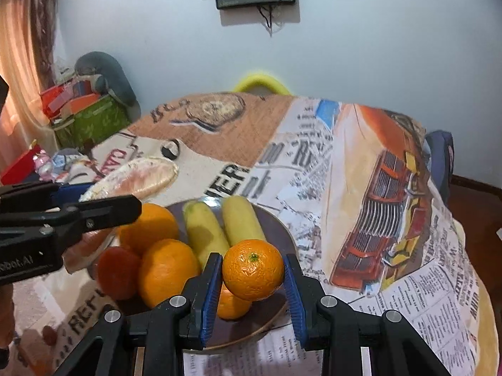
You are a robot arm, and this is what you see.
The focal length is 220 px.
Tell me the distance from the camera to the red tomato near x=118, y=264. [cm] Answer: The depth is 15.1 centimetres.
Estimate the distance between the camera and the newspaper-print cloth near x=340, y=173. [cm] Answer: Roughly 28.9 centimetres.
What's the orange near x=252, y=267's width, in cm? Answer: Around 3.1 centimetres across.
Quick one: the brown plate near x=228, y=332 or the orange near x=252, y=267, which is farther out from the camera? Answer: The brown plate lies farther out.
